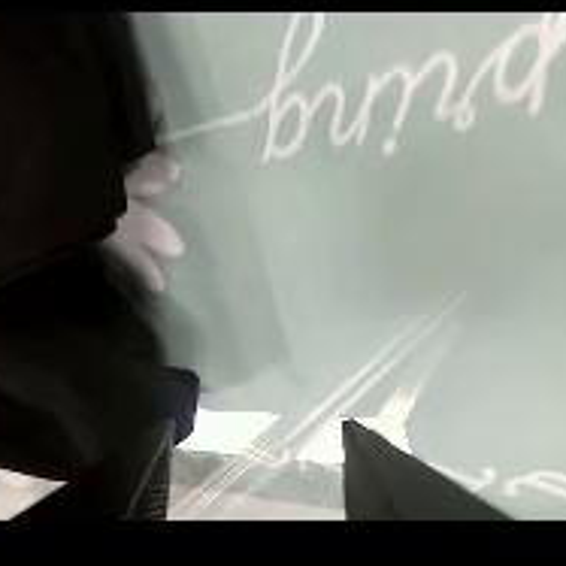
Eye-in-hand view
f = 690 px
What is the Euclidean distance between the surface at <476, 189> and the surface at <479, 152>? 0.9 cm
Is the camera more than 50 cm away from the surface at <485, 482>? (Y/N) N
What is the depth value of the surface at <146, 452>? 16.4 cm
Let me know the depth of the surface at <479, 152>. 17.0 cm
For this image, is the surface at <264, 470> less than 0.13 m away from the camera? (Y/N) N
